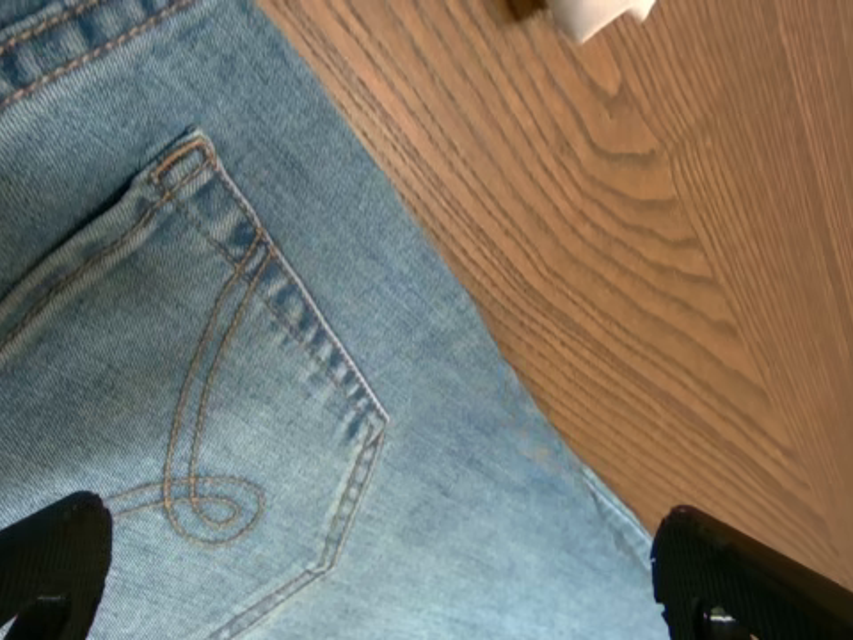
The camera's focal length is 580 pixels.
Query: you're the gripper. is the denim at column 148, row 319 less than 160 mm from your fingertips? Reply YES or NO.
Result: YES
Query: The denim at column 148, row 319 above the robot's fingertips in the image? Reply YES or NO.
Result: YES
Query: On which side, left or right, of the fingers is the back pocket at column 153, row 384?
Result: left
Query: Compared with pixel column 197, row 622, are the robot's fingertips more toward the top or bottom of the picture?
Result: top
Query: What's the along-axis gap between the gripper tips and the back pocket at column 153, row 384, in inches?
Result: 2.7 in
